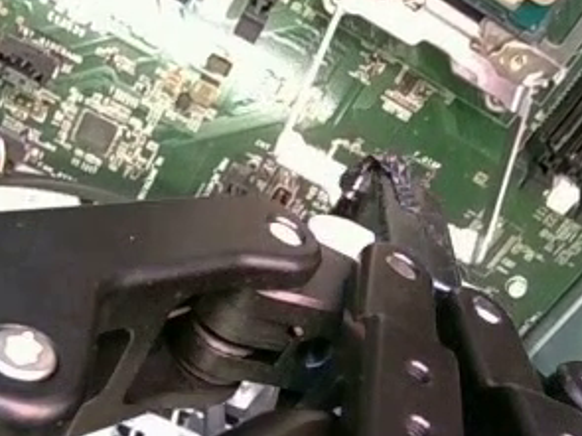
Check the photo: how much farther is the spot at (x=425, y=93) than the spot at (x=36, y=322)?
0.159 metres

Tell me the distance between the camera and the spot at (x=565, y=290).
0.269 metres

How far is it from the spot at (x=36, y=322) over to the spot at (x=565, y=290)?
0.227 metres

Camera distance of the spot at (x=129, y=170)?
0.256 metres

